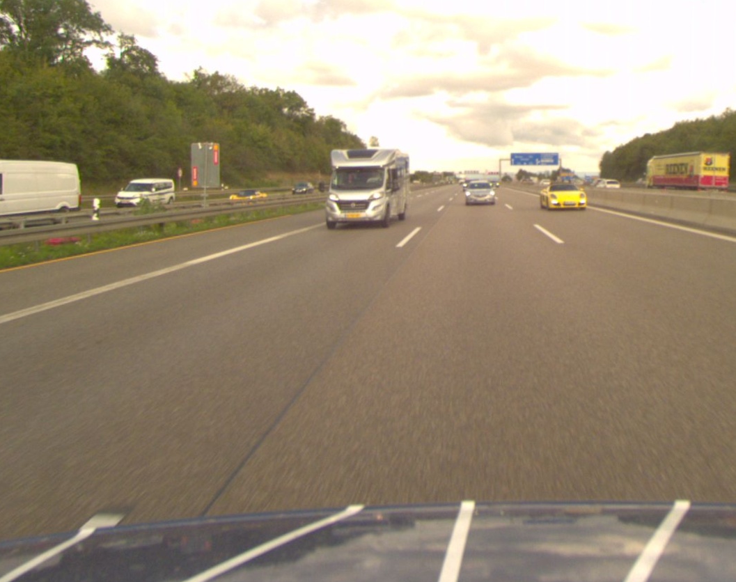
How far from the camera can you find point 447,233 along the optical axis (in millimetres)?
18789

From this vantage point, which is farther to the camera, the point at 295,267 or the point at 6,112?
the point at 6,112

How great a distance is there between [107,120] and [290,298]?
4565 centimetres

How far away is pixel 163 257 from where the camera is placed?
15935 mm

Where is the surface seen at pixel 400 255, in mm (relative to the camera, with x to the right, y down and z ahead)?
(838, -830, 14097)

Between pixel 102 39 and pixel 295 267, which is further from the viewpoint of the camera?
pixel 102 39

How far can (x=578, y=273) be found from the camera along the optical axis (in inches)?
411

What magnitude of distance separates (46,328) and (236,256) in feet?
22.8

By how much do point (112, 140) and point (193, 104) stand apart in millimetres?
29833

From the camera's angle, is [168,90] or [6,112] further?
[168,90]

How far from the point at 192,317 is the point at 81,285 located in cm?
432

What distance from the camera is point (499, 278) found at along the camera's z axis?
10.3m

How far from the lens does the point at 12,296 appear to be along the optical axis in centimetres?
1122

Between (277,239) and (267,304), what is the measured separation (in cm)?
1023

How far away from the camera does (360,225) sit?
23.6m

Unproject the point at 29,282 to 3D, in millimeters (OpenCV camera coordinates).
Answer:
(-5922, -276, 12738)

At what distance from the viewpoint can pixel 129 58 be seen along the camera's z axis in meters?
72.3

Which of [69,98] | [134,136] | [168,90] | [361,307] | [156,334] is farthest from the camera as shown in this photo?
[168,90]

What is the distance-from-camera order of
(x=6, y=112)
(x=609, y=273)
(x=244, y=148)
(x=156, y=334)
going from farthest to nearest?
(x=244, y=148) > (x=6, y=112) > (x=609, y=273) > (x=156, y=334)

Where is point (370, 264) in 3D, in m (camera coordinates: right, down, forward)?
(0.15, -0.58, 12.91)

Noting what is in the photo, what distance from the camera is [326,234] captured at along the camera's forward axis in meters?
20.1

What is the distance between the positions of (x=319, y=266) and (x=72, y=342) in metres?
5.83

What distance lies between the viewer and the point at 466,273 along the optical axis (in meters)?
11.0
